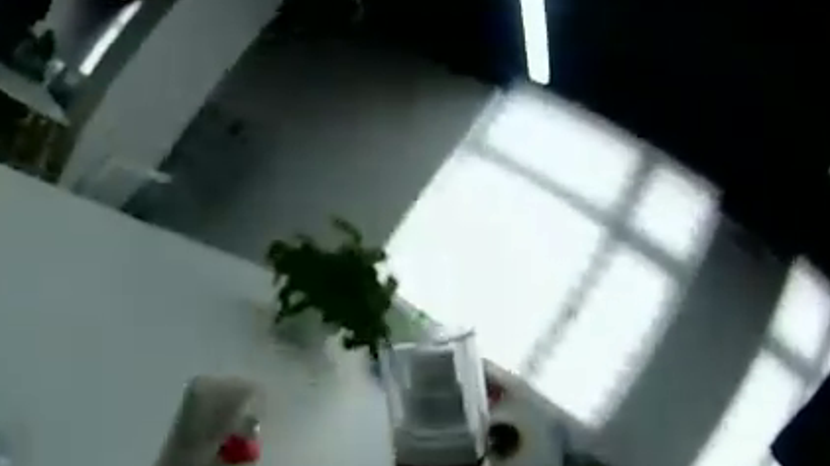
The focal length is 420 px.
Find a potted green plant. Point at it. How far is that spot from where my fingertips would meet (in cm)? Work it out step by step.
Where the fingertips would meet: pixel (387, 454), depth ≈ 12.4 cm
Potted green plant: pixel (335, 284), depth ≈ 104.7 cm
Forward = object depth − fingertip depth = 104.7 − 12.4 = 92.3 cm
Right of the fingertips ≈ -14.8 cm
Down from the fingertips ≈ -7.4 cm
Distance = √(forward² + right² + down²) = √(92.3² + (-14.8)² + (-7.4)²) = 93.8 cm
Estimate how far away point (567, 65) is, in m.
2.487
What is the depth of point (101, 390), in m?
0.405
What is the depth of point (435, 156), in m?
2.731
